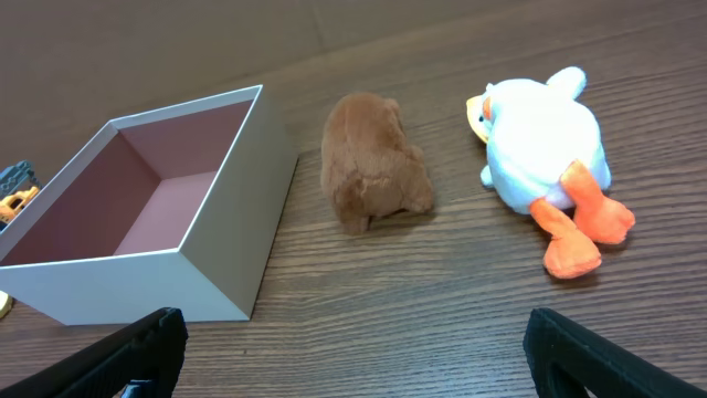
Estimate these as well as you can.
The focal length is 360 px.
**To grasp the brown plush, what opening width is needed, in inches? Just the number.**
2.9

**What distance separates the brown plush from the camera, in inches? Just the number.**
10.1

